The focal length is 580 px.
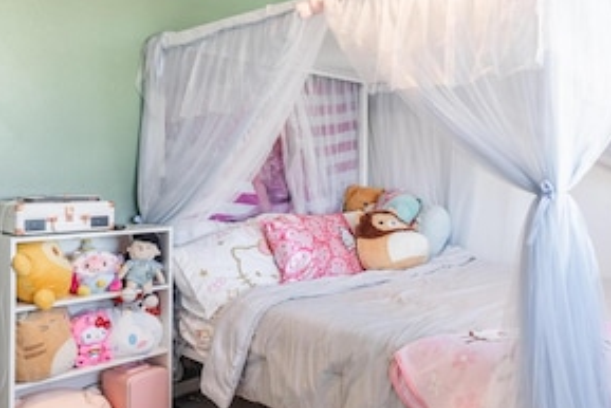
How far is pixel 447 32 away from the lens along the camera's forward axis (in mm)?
1902

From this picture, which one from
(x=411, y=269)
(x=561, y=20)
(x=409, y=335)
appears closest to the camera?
(x=561, y=20)

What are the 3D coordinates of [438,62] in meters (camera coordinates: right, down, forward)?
(0.47, -0.50, 1.96)

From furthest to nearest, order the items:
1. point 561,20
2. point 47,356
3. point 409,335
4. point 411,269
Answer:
point 411,269 → point 47,356 → point 409,335 → point 561,20

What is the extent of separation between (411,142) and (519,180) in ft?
7.00

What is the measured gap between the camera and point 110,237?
3.24 meters

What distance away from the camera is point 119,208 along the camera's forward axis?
133 inches

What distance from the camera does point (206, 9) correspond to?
3.64m

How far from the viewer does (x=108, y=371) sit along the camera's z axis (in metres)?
3.17

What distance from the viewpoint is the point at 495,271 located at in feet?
10.8

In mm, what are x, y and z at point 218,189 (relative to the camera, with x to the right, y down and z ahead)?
(-419, -82, 3137)

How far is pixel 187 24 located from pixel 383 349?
2375 millimetres

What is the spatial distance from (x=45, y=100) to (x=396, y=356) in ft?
7.17

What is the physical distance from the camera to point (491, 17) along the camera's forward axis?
1.78m

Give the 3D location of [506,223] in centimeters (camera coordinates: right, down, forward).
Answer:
(133, 13, 364)

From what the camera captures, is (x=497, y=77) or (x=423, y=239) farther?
(x=423, y=239)

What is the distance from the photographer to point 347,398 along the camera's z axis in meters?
2.21

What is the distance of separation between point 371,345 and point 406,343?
14 centimetres

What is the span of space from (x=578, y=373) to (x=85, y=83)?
108 inches

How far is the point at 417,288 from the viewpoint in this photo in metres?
2.90

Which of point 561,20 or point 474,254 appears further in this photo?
point 474,254

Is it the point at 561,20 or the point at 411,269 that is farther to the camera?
the point at 411,269

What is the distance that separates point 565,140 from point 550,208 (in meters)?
0.22
